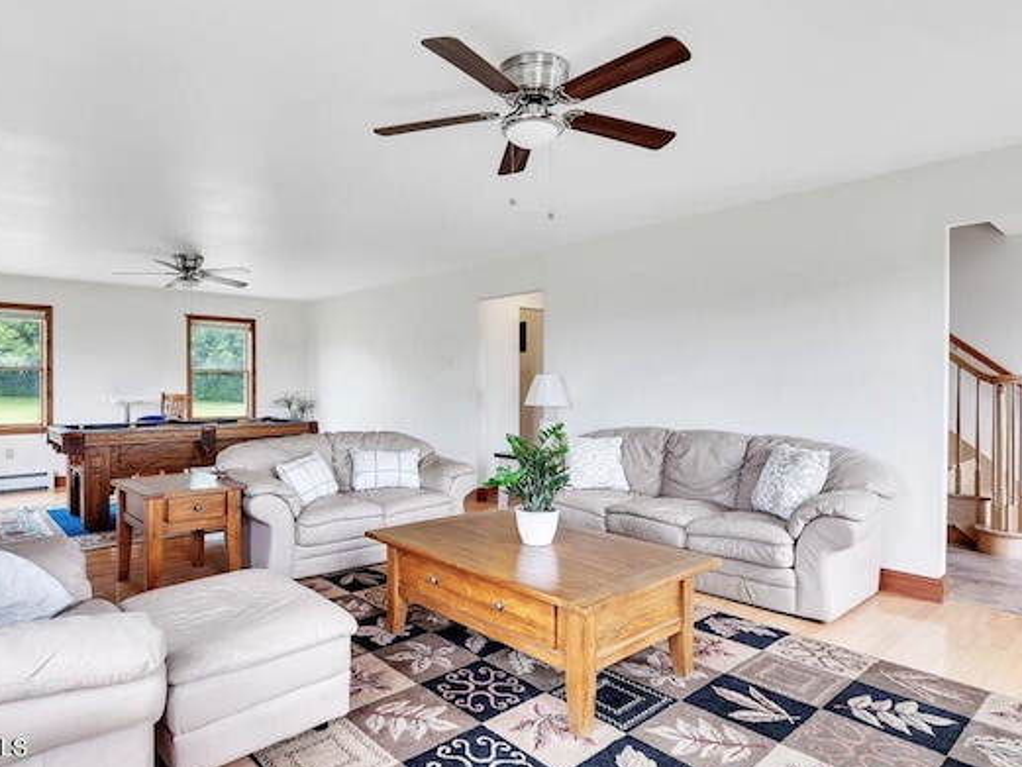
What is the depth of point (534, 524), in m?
2.938
